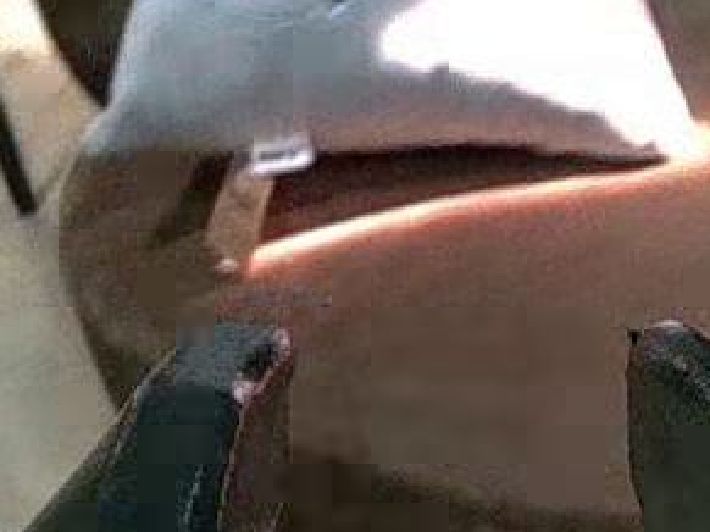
Prompt: Is pixel [347, 115] nearer to the point the photo was taken from than pixel [223, 367]?
Response: No.

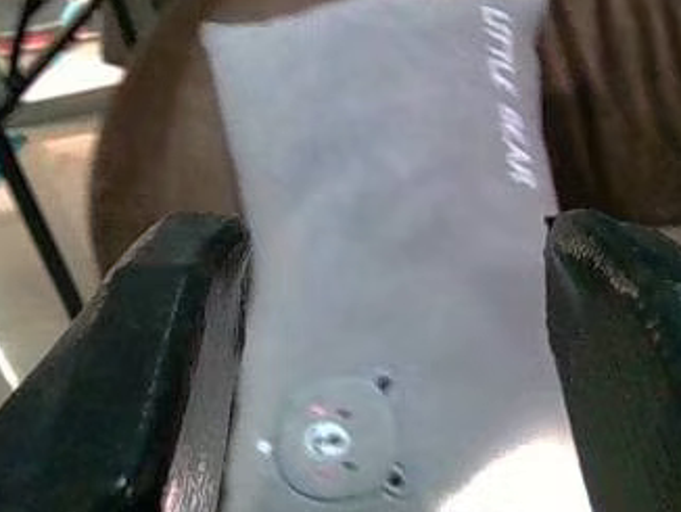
Prompt: Is pixel [218, 84] nearer to the point the photo was taken from than the grey pillow @ [395, 266]?
Response: No.

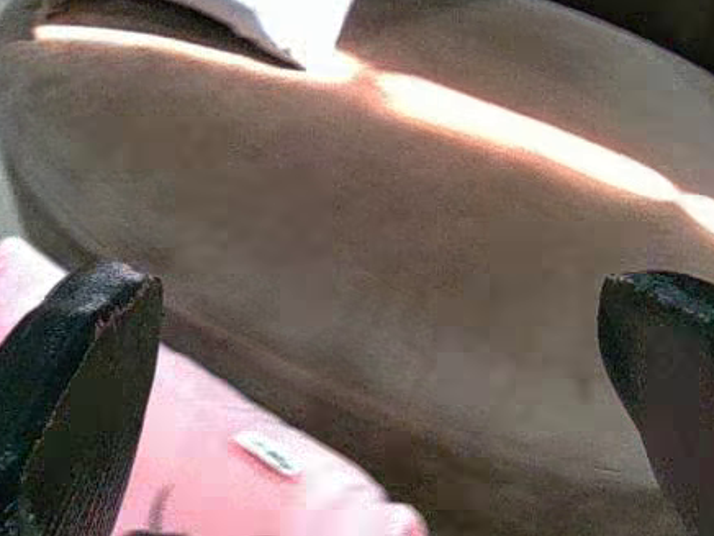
Prompt: Is the pillow @ [251, 512] nearer to the point the photo was taken from than pixel [395, 495]?
Response: Yes.

